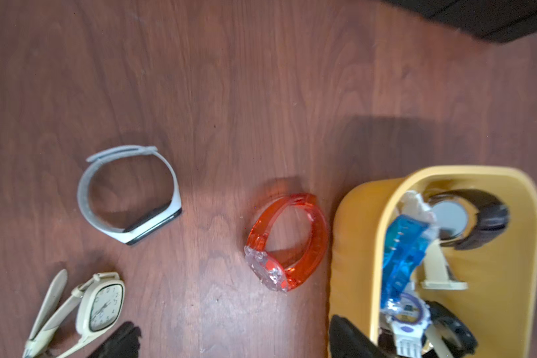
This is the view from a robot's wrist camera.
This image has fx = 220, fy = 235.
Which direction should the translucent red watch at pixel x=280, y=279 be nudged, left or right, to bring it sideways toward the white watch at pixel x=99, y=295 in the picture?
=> left
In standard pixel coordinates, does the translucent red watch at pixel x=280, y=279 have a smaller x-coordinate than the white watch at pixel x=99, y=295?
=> no
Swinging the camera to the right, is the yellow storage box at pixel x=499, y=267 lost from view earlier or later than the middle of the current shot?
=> later
